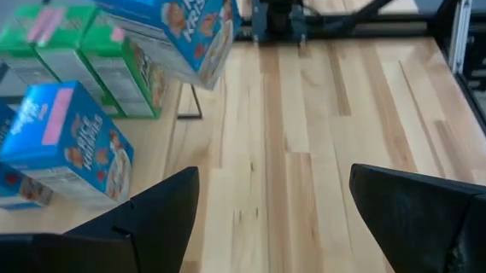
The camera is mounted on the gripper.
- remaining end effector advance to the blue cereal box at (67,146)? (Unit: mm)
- 96 millimeters
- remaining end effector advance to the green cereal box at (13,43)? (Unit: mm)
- 183 millimeters
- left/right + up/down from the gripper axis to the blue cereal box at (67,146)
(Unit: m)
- 0.15 meters left, 0.03 meters down
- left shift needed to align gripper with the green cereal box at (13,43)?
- Yes
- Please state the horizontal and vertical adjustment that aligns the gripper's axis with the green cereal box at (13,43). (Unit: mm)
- 241 millimeters left, 45 millimeters up
